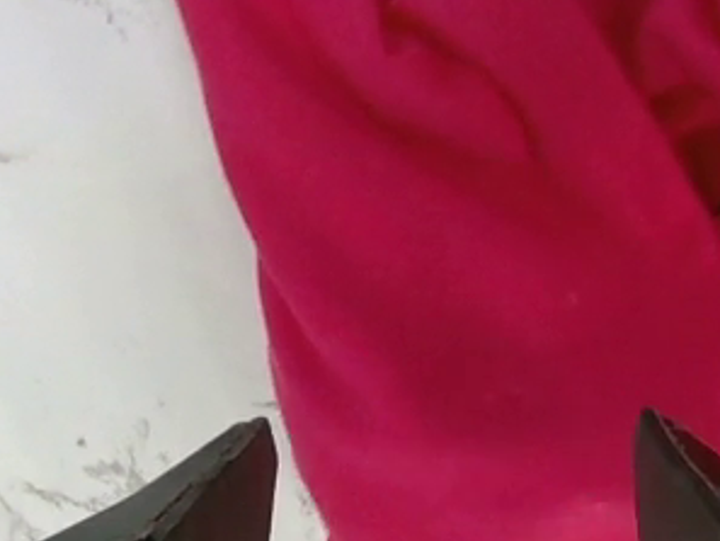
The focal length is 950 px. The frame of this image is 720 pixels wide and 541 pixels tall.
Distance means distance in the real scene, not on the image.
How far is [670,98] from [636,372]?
0.053 meters

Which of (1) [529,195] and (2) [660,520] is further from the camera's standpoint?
(1) [529,195]

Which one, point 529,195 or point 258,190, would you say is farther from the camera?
point 258,190

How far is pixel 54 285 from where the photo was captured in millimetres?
298

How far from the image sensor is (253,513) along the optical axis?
0.137 meters

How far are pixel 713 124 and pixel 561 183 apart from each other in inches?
1.21

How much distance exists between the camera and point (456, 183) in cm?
19.2

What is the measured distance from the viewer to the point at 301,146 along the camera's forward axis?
20.4cm

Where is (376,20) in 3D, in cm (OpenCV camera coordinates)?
(0.4, -4.9, 19.1)

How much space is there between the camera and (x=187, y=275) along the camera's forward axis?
276 millimetres

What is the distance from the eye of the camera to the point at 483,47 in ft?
0.598

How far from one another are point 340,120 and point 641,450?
9.3 cm

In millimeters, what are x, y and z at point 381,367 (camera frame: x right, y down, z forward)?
(5, 21, 204)

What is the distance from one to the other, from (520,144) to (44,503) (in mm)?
218

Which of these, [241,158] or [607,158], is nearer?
[607,158]

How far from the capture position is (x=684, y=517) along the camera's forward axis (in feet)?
0.375

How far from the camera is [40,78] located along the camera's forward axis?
11.13 inches

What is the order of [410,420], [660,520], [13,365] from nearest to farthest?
[660,520]
[410,420]
[13,365]

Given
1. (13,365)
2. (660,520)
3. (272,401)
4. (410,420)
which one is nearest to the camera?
(660,520)

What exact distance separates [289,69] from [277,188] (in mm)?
25

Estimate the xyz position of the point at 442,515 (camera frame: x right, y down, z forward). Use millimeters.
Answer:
(18, 54, 208)

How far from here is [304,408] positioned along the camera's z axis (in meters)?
0.222

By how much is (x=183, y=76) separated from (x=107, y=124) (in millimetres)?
29
